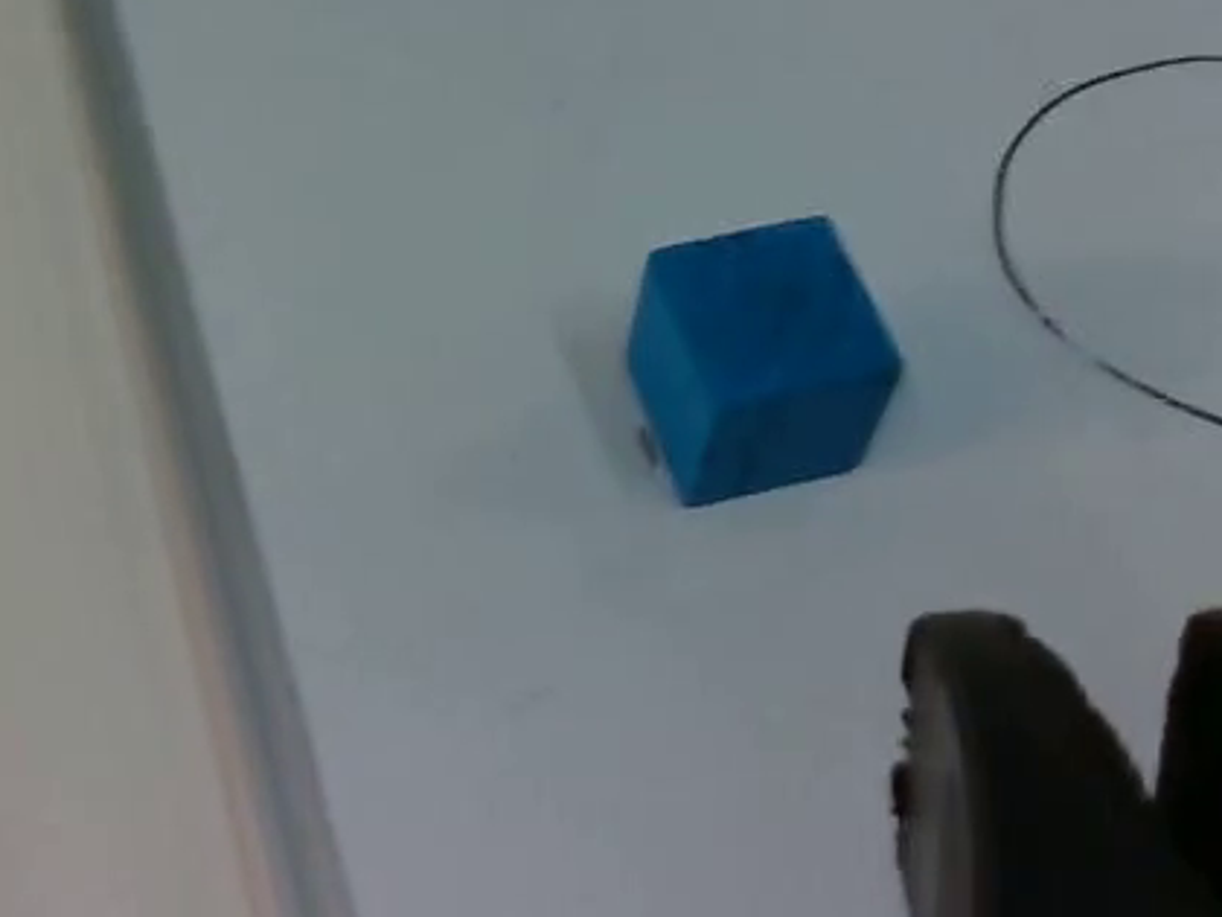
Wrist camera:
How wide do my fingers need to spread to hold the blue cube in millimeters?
~67 millimeters
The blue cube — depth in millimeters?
~427 millimeters
